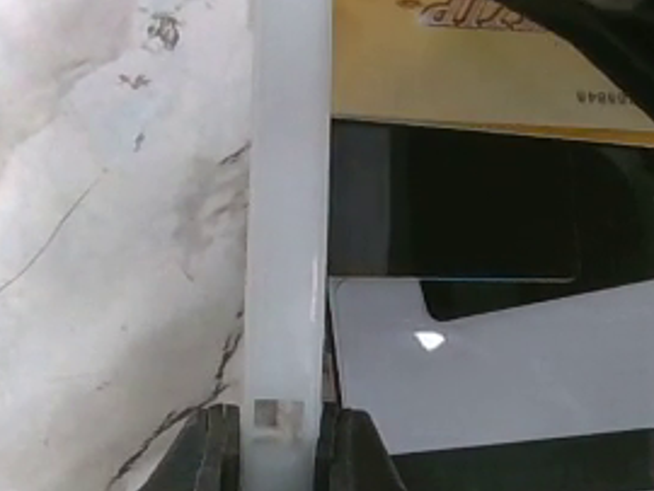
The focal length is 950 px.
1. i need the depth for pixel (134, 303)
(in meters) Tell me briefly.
About 0.200 m from the camera.
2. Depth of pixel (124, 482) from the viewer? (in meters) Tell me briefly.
0.196 m from the camera.
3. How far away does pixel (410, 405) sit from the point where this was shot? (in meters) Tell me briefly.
0.194 m or so.
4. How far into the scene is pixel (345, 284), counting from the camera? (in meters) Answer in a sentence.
It's roughly 0.196 m from the lens.
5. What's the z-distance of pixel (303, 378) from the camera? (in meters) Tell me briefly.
0.126 m from the camera.
